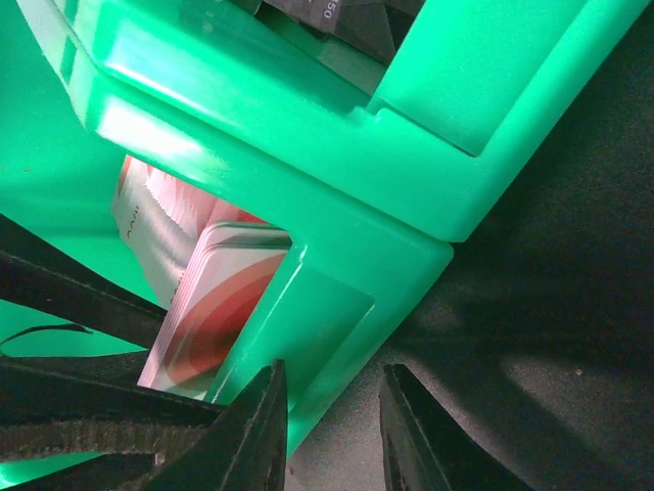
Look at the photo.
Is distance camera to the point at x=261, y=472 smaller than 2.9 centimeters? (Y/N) N
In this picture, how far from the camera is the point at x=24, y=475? 9 centimeters
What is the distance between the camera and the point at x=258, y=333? 9 centimeters
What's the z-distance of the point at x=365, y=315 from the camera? 8 centimeters
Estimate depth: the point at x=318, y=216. 7 centimeters
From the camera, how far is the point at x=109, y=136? 7 centimeters
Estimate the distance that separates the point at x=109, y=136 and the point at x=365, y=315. 6 centimeters
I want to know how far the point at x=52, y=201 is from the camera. 19 centimeters
